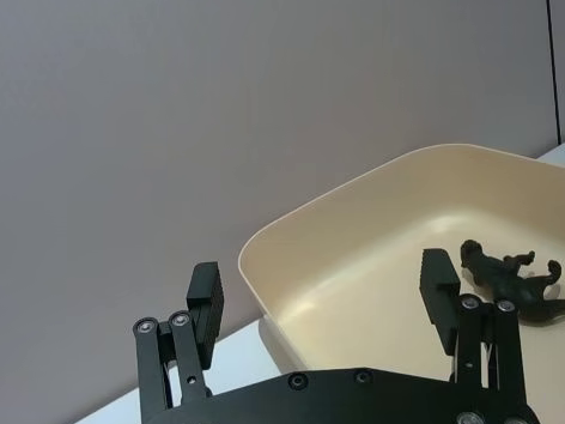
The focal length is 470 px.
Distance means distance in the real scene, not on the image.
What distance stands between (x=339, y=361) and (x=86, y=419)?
0.21 m

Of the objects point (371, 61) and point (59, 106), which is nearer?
point (59, 106)

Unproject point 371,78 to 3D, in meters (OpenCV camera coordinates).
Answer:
(0.080, -0.120, 0.413)

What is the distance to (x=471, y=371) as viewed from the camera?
0.466 feet

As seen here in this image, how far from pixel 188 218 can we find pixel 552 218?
0.30m

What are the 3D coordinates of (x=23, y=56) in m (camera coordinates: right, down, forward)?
(-0.166, -0.099, 0.299)

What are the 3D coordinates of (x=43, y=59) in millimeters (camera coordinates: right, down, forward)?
(-156, -99, 304)

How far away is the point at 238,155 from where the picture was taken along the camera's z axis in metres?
0.39

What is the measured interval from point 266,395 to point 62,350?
0.998 feet

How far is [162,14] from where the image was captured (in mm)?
324

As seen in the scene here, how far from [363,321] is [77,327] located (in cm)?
22.5

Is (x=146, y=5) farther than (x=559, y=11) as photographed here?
No

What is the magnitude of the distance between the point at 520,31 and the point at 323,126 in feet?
0.81

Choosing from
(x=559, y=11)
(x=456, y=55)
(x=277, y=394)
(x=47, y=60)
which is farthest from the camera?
(x=559, y=11)

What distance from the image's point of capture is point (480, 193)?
1.440 feet

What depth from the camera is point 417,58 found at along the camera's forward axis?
16.78 inches

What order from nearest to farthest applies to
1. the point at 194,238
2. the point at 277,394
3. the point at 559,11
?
the point at 277,394 → the point at 194,238 → the point at 559,11

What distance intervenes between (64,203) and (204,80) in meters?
0.13

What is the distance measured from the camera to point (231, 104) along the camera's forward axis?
368 mm

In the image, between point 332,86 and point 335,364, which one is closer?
point 335,364

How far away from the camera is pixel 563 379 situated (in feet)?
0.98

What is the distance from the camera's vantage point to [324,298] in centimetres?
42.7

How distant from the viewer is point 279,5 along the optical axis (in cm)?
35.6
